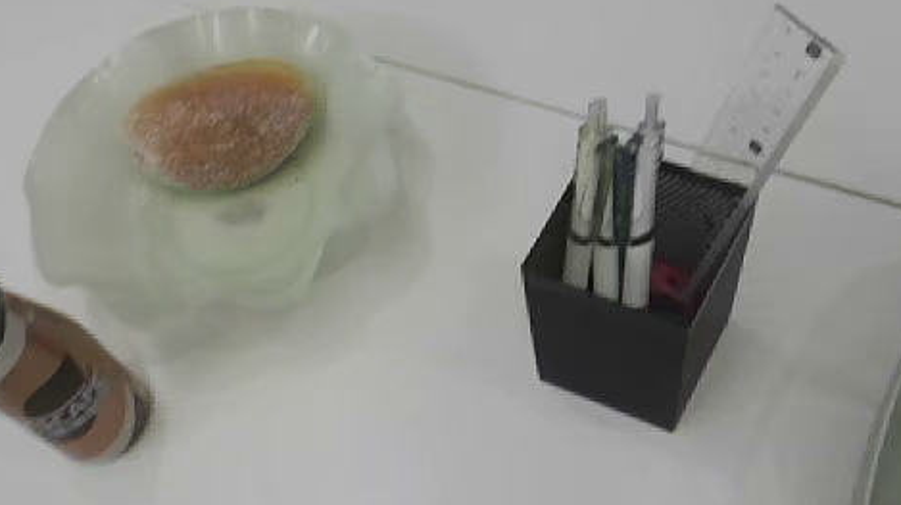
If one sentence says the pen holder at [636, 361] is not left of centre and another says the pen holder at [636, 361] is not right of centre, which sentence is correct, the second or the first? the first
Assuming x increases rightward, does the pen holder at [636, 361] have a smaller x-coordinate than the image's centre pixel? no
